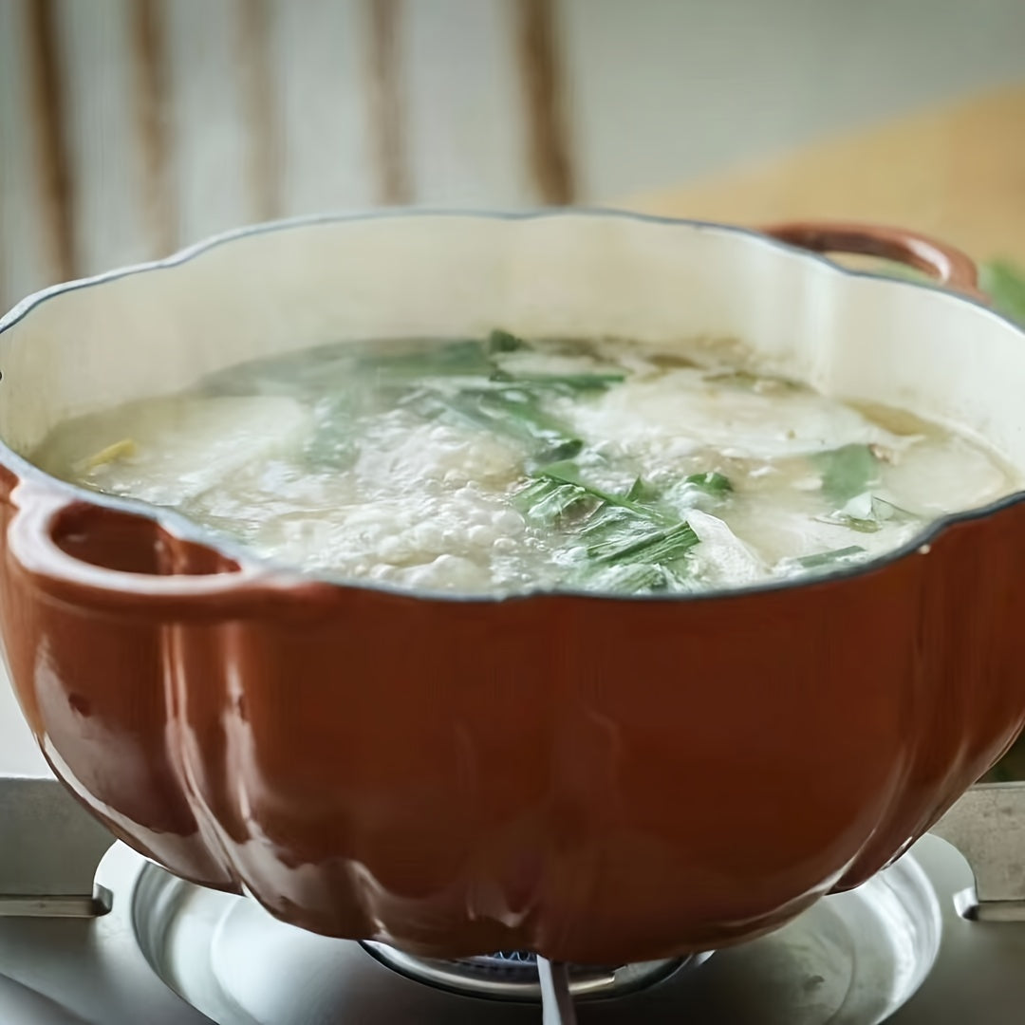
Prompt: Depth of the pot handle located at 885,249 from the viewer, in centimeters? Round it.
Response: Roughly 65 cm.

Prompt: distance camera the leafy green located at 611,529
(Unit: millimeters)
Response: Roughly 540 mm.

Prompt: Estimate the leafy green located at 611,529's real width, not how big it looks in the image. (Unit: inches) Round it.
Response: Roughly 1 in.

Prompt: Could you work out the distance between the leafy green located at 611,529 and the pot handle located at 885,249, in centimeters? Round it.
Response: Roughly 15 cm.

